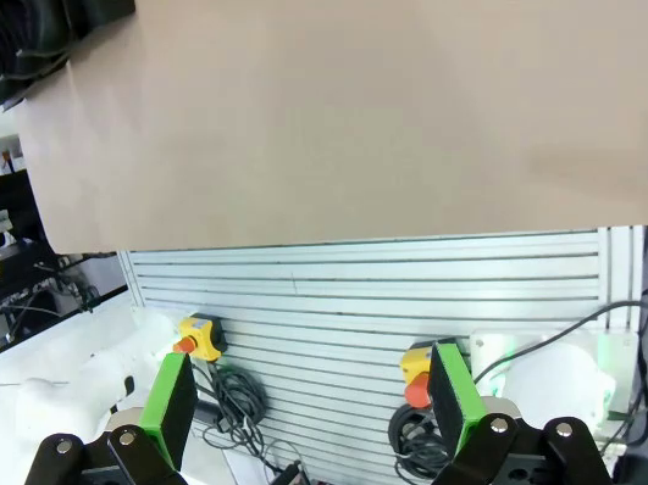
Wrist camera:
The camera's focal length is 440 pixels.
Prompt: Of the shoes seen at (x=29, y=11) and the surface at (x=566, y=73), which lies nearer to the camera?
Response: Going with the surface at (x=566, y=73).

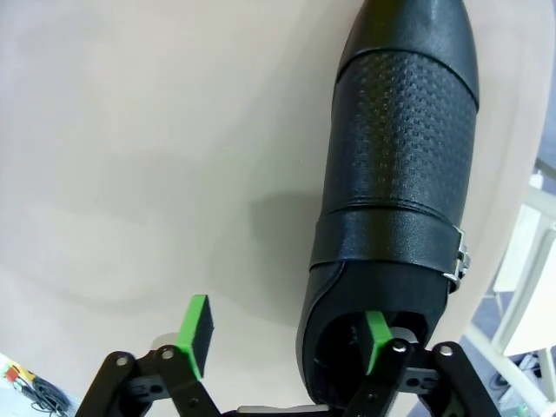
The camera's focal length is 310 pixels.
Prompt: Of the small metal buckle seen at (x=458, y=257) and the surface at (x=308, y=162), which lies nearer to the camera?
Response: Going with the small metal buckle seen at (x=458, y=257).

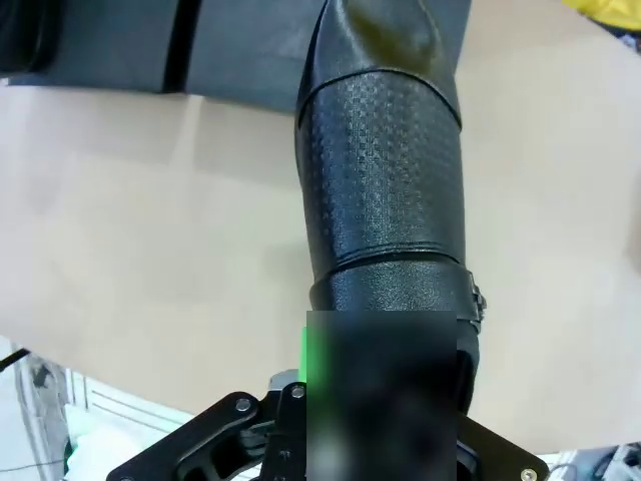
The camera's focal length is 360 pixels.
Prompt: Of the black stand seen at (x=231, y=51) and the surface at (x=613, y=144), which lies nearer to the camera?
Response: Going with the black stand seen at (x=231, y=51).

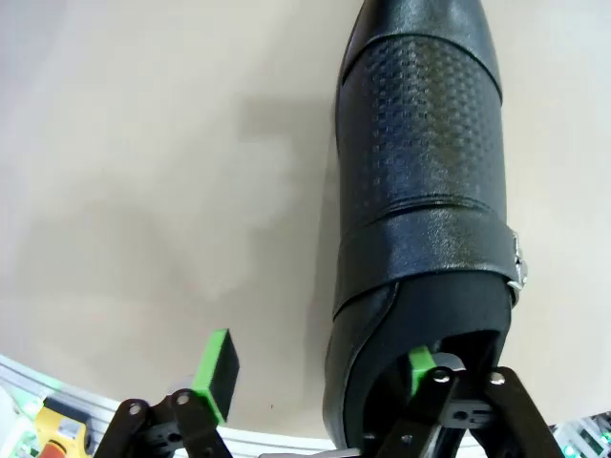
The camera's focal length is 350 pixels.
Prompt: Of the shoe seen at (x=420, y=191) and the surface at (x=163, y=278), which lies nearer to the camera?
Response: Going with the shoe seen at (x=420, y=191).

